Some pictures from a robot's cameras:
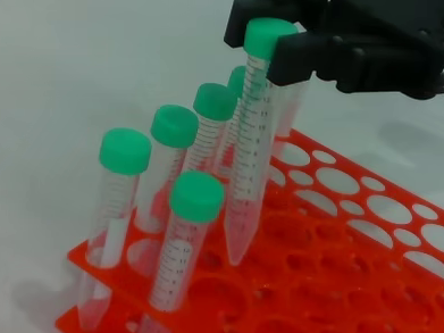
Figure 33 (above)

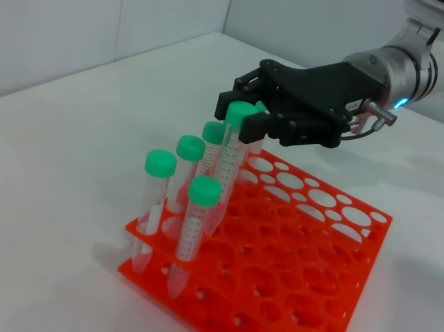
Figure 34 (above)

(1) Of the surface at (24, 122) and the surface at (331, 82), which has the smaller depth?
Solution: The surface at (331, 82)
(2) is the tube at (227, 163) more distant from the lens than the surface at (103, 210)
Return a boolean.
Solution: False
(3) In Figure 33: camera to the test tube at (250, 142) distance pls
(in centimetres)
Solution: 32.1 centimeters
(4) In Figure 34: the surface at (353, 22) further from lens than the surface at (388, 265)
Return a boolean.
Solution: True
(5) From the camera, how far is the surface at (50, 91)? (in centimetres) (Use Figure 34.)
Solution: 56.1 centimeters
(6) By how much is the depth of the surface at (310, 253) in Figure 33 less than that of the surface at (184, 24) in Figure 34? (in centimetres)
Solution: 46.1 centimeters
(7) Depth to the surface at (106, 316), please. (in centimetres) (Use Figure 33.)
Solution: 34.9 centimeters
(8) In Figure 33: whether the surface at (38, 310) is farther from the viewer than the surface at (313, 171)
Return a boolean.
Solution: False
